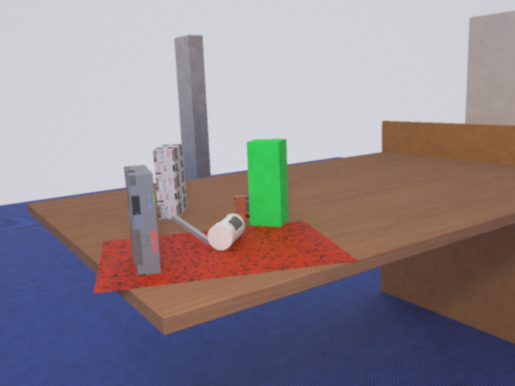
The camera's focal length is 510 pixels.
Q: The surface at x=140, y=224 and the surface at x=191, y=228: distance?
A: around 27.3 cm
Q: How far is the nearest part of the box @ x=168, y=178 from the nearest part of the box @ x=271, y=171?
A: around 20.0 cm
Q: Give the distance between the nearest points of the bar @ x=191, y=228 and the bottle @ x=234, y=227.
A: around 0.9 cm
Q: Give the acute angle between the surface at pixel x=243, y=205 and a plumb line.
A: around 0°
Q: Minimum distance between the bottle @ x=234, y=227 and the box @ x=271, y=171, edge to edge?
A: around 5.4 cm
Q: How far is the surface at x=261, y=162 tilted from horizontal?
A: around 90°
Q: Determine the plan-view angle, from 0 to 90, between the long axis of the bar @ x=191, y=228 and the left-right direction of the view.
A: around 64°
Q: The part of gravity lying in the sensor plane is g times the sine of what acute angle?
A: around 78°
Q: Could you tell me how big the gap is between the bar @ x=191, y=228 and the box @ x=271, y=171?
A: around 12.9 cm
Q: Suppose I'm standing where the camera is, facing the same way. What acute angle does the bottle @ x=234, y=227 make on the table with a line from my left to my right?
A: around 76°
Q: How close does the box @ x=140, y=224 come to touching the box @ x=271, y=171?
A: around 26.6 cm
